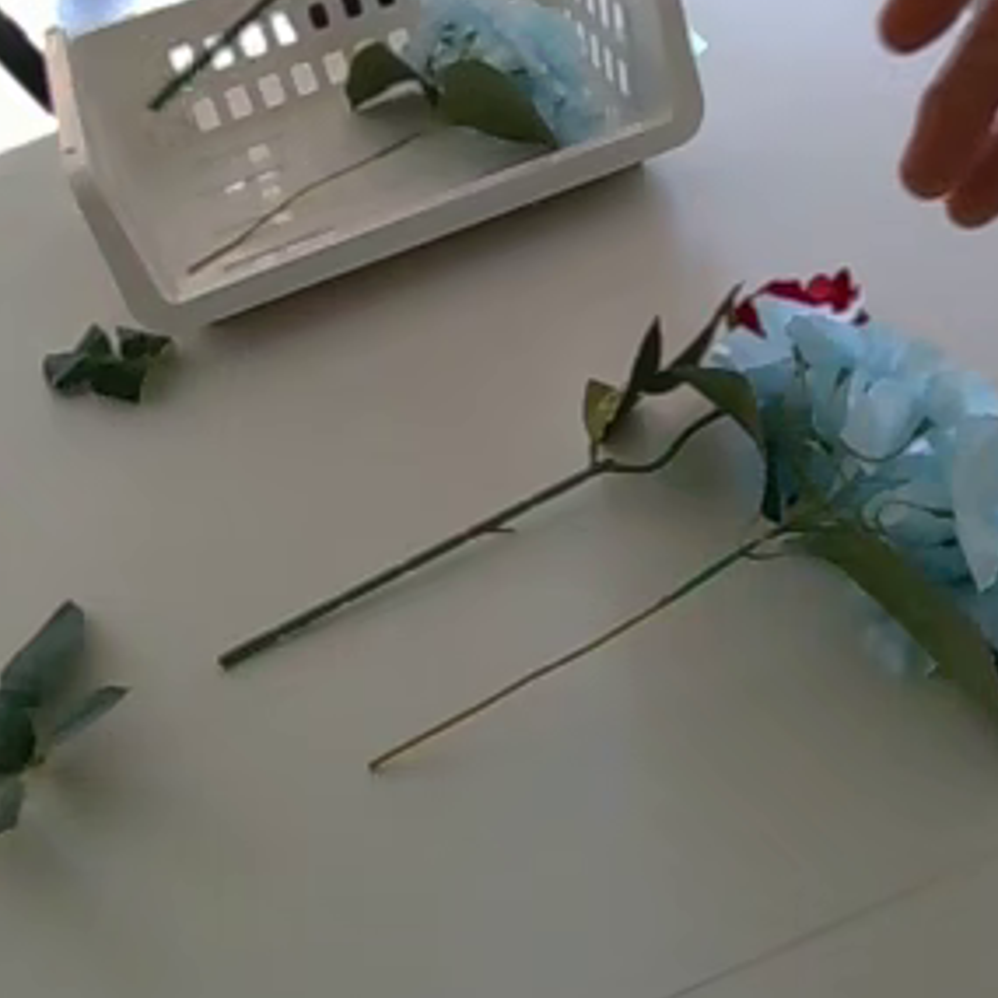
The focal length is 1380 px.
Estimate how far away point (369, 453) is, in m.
0.714
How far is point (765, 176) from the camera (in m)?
0.840
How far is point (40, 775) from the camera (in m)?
0.596
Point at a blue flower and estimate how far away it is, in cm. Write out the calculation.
Position in the image: (551, 57)
Endpoints: (420, 8), (606, 99)
Apparent size = √((606 - 420)² + (99 - 8)²) = 207 px
Real size ≈ 13.7 cm
Distance from the camera = focal length × real size / apparent size = 1380 × 13.7 / 207 = 91.3 cm
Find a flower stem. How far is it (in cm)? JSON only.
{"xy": [761, 541], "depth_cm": 59.2}
